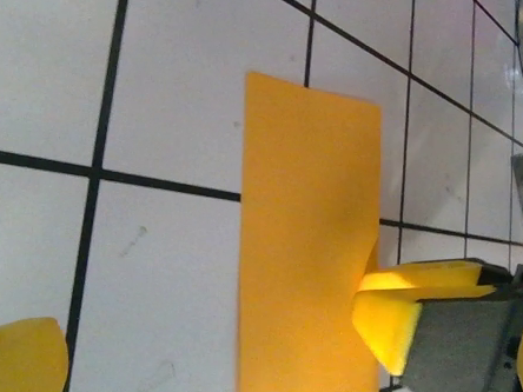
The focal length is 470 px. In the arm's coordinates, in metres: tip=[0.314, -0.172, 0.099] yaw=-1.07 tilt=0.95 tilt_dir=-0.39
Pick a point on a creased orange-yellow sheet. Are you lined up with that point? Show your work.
Creased orange-yellow sheet: at (308, 370)
Going straight down, the gripper lands at: (91, 289)
Error right in the picture ≈ 0.108 m
Error up in the picture ≈ -0.052 m
Picture right, in the arm's axes = (cos(yaw), sin(yaw)) = (cos(-1.07), sin(-1.07)) = (0.480, -0.877)
Picture up, in the arm's axes = (-sin(yaw), cos(yaw)) = (0.877, 0.480)
Move = error right × picture right + error up × picture up = 0.108 × (0.480, -0.877) + (-0.052) × (0.877, 0.480) = (0.006, -0.120) m
Target = tip + move = (0.314, -0.172) + (0.006, -0.120) = (0.320, -0.292) m
Length of the move = √(0.006² + (-0.120)²) = 0.120 m
Lined up (within 0.02 m)? 0.120 ≥ 0.02, so no
